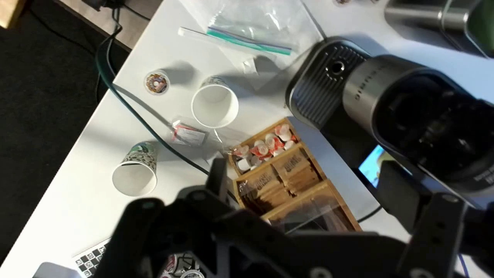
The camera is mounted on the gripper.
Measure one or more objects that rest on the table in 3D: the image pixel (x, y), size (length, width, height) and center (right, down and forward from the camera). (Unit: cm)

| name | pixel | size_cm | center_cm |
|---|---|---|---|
| paper cup | [214, 105] | [9.1, 8.8, 11.1] | [-7.1, -8.3, 58.9] |
| coffee pod | [283, 131] | [3.2, 2.9, 4.5] | [8.6, -2.0, 68.5] |

